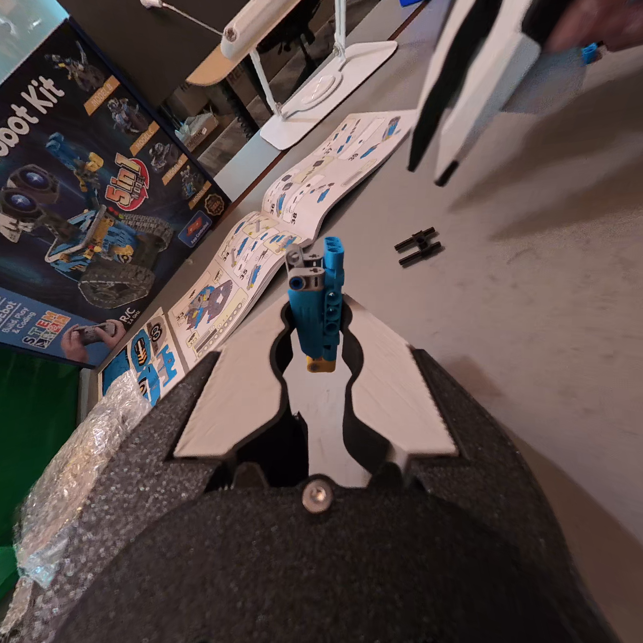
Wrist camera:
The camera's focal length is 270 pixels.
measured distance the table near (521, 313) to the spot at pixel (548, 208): 0.077 metres.
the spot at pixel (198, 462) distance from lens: 0.061 metres.
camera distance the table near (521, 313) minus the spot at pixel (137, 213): -0.193 metres.
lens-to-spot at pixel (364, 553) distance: 0.044 metres.
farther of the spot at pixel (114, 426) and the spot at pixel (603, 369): The spot at pixel (114, 426).
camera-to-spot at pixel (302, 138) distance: 0.410 metres.
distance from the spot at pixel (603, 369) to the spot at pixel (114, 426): 0.335 metres.
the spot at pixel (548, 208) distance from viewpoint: 0.172 metres.
